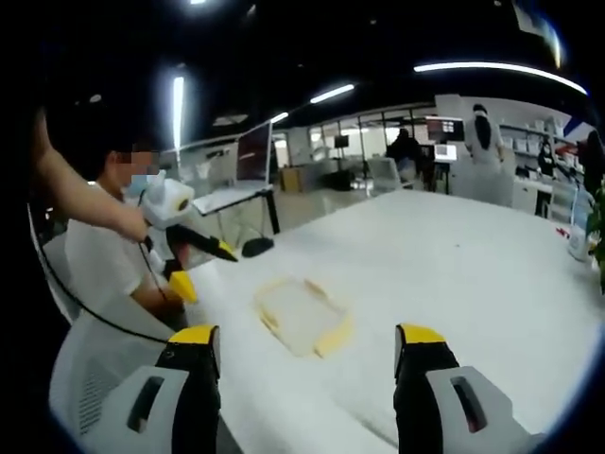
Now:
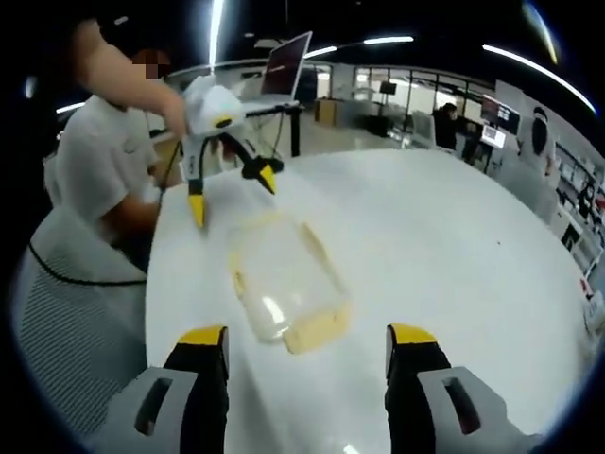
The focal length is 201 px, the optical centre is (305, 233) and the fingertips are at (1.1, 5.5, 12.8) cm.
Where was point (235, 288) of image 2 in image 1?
[270, 330]
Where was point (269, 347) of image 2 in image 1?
[303, 358]
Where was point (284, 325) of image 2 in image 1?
[309, 344]
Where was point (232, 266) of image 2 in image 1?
[261, 316]
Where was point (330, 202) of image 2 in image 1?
[319, 261]
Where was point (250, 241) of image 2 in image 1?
[269, 300]
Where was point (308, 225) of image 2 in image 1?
[308, 280]
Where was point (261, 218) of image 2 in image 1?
[270, 284]
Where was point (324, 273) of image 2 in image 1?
[328, 306]
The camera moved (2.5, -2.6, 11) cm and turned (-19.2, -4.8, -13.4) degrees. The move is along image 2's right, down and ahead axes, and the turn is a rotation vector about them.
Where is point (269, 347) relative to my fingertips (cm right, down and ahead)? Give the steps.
Match in image 1: (303, 358)
Lens distortion: too large to triangulate
Depth ≈ 16.1 cm
Right of the camera ≈ -3.3 cm
Down from the camera ≈ 10.5 cm
Offset = (right, down, depth) − fingertips = (-3.3, 10.5, 16.1) − (1.1, 5.5, 12.8) = (-4.4, 5.0, 3.3) cm
Between the fingers? no
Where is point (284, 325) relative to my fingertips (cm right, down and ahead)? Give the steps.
Match in image 1: (309, 344)
Lens distortion: too large to triangulate
Depth ≈ 17.9 cm
Right of the camera ≈ -2.1 cm
Down from the camera ≈ 8.9 cm
Offset = (right, down, depth) − fingertips = (-2.1, 8.9, 17.9) − (1.1, 5.5, 12.8) = (-3.2, 3.4, 5.1) cm
Between the fingers? no
